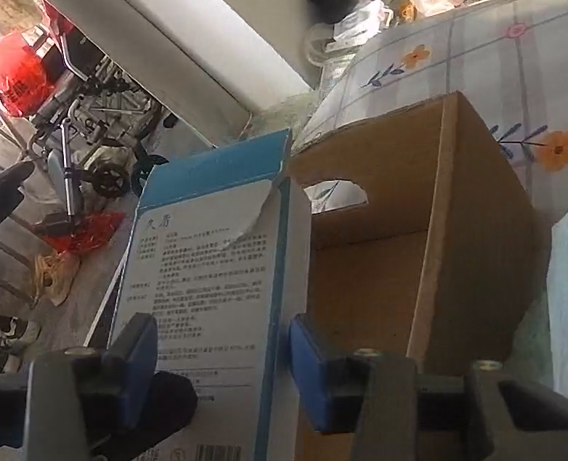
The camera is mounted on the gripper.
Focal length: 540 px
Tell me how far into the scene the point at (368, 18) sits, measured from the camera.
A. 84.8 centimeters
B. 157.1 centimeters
B
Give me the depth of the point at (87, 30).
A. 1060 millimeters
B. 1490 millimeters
B
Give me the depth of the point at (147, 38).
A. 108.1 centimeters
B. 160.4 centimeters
B
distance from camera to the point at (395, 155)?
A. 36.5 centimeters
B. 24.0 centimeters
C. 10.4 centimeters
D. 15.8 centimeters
A
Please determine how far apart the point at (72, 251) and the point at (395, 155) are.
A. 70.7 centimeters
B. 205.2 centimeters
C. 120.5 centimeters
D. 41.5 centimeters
B
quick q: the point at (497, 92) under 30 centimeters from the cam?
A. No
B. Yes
A
